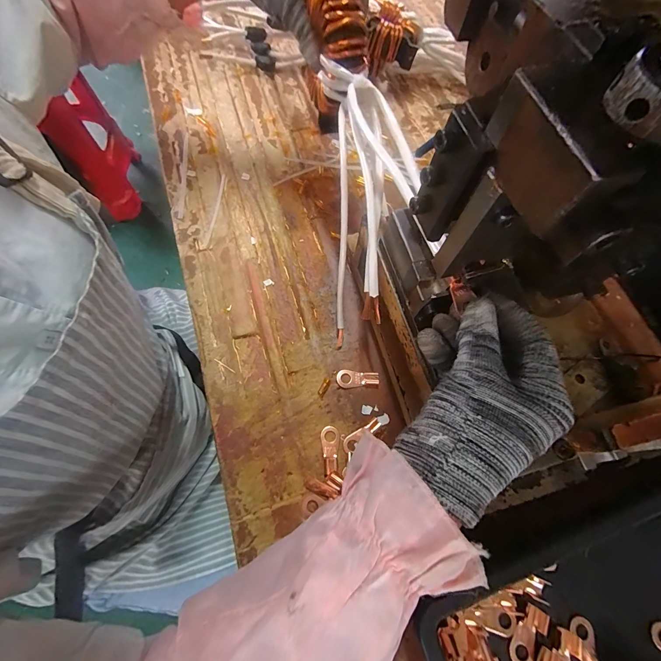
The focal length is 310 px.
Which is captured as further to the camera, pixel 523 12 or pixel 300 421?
pixel 300 421

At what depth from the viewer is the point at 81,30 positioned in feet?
0.94

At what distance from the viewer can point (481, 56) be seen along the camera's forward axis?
176 millimetres

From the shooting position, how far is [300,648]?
4.99 inches

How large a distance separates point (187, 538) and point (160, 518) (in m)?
0.04

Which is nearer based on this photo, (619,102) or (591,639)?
(619,102)

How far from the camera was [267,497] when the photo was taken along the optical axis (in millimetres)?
269

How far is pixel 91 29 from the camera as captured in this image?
0.942 ft

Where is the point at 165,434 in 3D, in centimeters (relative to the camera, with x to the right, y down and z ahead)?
(-17.8, 11.2, 33.6)

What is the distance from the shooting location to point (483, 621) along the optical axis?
0.782 ft

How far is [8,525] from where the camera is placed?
6.99 inches

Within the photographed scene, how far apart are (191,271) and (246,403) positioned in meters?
0.16

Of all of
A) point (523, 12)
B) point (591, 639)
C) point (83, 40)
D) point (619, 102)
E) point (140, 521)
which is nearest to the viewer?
point (619, 102)

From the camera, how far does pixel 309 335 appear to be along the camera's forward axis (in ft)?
1.08

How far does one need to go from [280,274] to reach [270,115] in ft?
0.86

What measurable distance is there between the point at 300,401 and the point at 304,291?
4.77 inches

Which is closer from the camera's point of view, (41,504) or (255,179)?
(41,504)

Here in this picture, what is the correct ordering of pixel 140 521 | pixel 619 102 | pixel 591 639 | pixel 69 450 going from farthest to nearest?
pixel 140 521, pixel 591 639, pixel 69 450, pixel 619 102

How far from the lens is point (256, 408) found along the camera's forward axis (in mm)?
296

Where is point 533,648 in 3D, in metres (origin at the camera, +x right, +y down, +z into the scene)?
(0.153, 0.240, 0.235)

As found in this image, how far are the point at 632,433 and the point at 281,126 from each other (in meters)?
0.50

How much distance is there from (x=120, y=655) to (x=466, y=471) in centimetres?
20.7

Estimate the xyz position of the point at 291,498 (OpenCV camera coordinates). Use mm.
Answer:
(-34, 145, 270)
